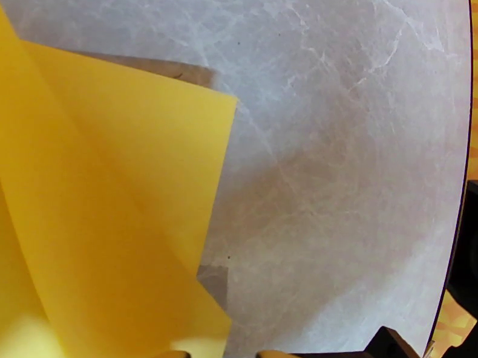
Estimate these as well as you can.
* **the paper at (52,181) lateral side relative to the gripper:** left
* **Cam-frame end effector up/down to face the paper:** up
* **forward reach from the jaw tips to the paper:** 1.5 cm
